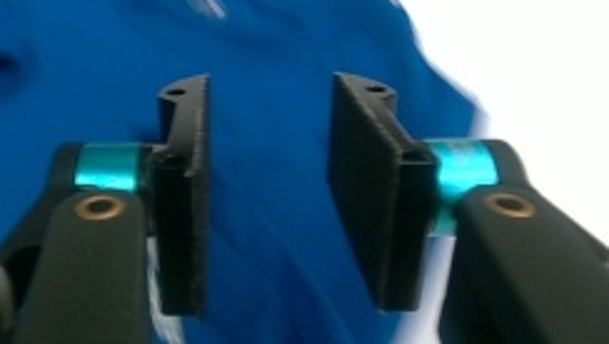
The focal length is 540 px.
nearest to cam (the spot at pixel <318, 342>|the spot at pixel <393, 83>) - The spot at pixel <318, 342>
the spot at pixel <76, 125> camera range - 0.191 m
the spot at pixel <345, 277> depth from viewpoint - 0.170 m
